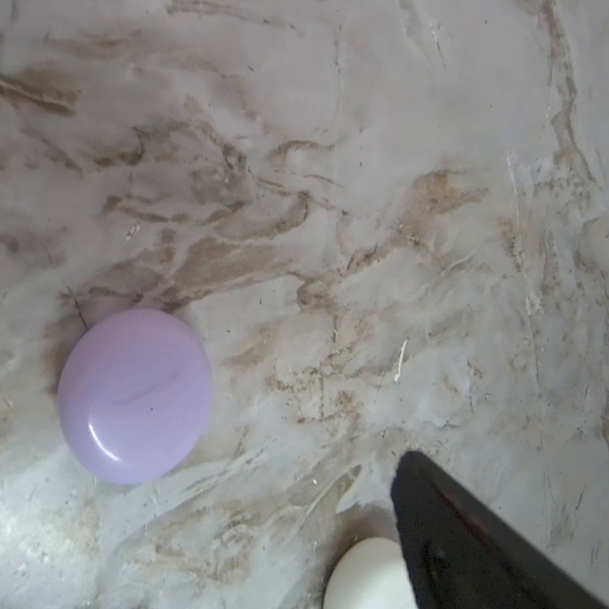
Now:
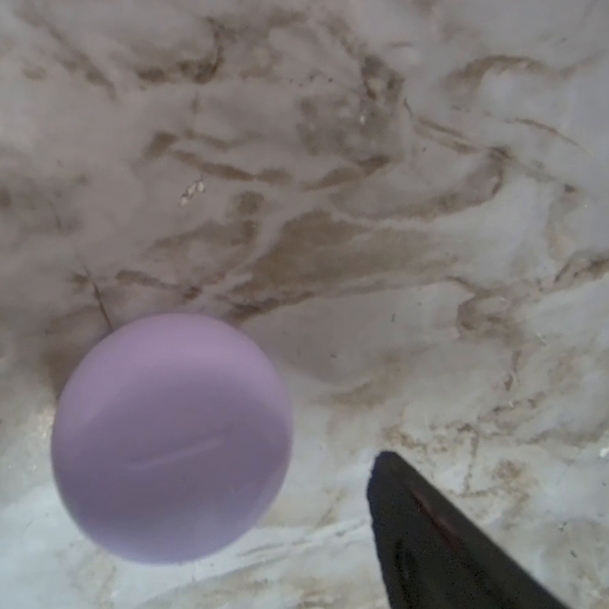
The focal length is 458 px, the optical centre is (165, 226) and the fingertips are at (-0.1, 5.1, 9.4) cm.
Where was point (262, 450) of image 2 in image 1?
[196, 383]
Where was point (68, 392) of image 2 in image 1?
[65, 373]
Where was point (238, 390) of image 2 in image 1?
[177, 350]
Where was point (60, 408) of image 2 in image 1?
[61, 386]
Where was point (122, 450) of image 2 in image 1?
[114, 394]
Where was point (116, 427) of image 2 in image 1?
[109, 380]
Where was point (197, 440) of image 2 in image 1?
[158, 381]
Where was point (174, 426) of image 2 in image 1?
[144, 374]
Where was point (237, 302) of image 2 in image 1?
[166, 301]
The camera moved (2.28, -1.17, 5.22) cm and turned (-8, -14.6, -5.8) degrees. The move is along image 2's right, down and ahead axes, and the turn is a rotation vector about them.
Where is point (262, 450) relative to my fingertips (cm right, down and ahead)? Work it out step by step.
Same point in image 1: (196, 383)
Lens distortion: small
With the camera's turn undone = (196, 383) rotated by (8, 14.6, 5.8) degrees = (301, 328)
Shift in y = 328 − 450 = -122 px
Pixels from centre = 328 − 226 = 102 px
Depth = (focal length × move down − pixels from centre × move ahead) / shift = (458 × (-1.17) − 102 × 5.22) / (-122) = (-535.86 − 532.44) / (-122) = -1068.3 / (-122) = 8.8 cm
Right of the camera ≈ 1.8 cm
Down from the camera ≈ 4.0 cm
Offset = (right, down, depth) − fingertips = (1.8, 4.0, 8.8) − (-0.1, 5.1, 9.4) = (1.9, -1.1, -0.6) cm
Would closing now pinch that exact spot? maybe
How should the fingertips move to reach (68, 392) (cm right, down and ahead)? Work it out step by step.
Same point in image 1: (65, 373)
Lens distortion: small
With the camera's turn undone = (65, 373) rotated by (8, 14.6, 5.8) degrees = (174, 298)
Shift in x = 174 − 68 = 106 px
Pixels from centre = 174 − 165 = 9 px
Depth = (focal length × move right − pixels from centre × move ahead) / shift = (458 × 2.28 − 9 × 5.22) / 106 = (1044.24 − 46.98) / 106 = 997.26 / 106 = 9.4 cm
Right of the camera ≈ -2.0 cm
Down from the camera ≈ 3.2 cm
Offset = (right, down, depth) − fingertips = (-2.0, 3.2, 9.4) − (-0.1, 5.1, 9.4) = (-1.9, -1.9, 0.0) cm
Would closing now pinch that exact spot? maybe
